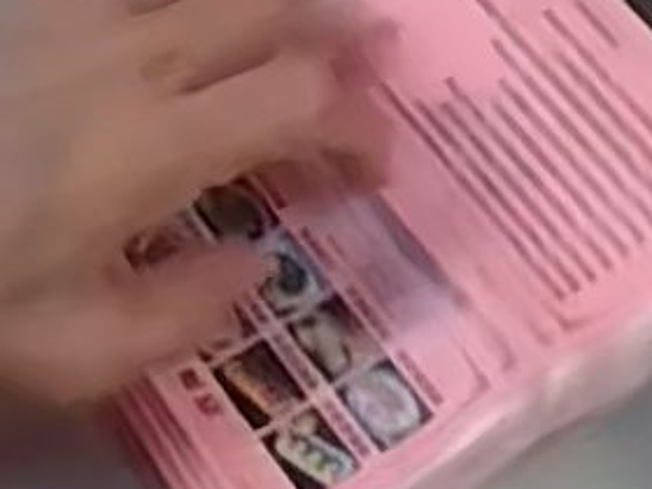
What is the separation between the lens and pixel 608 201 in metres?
0.399

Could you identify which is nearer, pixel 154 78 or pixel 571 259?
pixel 154 78

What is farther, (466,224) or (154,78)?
(466,224)

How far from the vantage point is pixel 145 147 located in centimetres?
32.3

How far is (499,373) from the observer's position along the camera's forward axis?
14.86 inches

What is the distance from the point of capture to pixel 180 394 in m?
0.369

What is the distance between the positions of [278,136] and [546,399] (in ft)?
0.321

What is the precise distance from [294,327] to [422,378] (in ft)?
0.113

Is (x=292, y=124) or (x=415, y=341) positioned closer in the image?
(x=292, y=124)

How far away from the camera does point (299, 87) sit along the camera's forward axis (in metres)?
0.340

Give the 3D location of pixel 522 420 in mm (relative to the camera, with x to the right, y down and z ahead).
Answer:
(48, 43, 378)

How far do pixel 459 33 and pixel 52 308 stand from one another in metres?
0.153

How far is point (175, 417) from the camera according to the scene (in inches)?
14.45

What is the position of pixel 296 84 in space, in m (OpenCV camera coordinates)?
(-0.006, -0.035, 0.341)

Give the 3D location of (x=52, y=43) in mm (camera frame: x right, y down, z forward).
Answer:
(-59, -44, 342)

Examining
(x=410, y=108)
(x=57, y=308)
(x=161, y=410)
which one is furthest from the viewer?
(x=410, y=108)

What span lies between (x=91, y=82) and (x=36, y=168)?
0.026 m

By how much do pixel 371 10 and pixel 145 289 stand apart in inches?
4.72

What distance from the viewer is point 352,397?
0.379m

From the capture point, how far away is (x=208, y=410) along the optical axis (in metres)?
0.372

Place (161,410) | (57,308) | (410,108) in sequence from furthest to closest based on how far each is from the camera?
1. (410,108)
2. (161,410)
3. (57,308)

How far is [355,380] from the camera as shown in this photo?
1.252 feet
